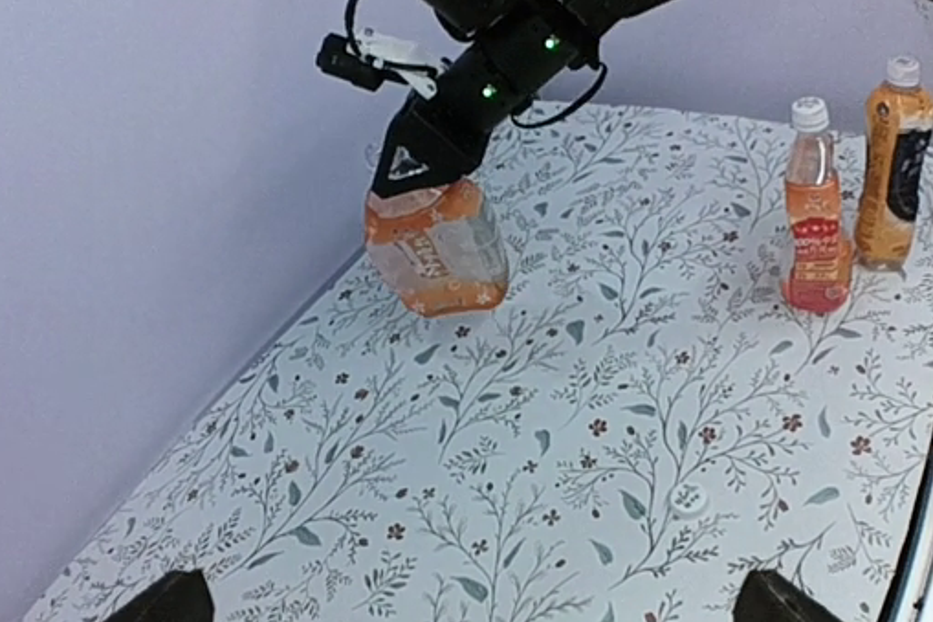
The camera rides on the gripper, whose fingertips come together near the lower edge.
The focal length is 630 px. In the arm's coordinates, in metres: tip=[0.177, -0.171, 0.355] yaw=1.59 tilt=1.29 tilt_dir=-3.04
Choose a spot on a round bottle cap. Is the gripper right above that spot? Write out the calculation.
Round bottle cap: pixel (688, 501)
Spot straight below the gripper: below the image
Error right in the image ~ 0.075 m
Error up in the image ~ 0.192 m
Image right, in the arm's axes = (cos(yaw), sin(yaw)) = (cos(1.59), sin(1.59)) = (-0.019, 1.000)
Image up, in the arm's axes = (-sin(yaw), cos(yaw)) = (-1.000, -0.019)
Move = error right * image right + error up * image up = 0.075 * (-0.019, 1.000) + 0.192 * (-1.000, -0.019) = (-0.193, 0.071) m
New position = tip + move = (0.177, -0.171) + (-0.193, 0.071) = (-0.016, -0.100) m
Distance to move = sqrt((-0.193)**2 + 0.071**2) = 0.206 m
Lined up (within 0.02 m)? 0.206 >= 0.02, so no
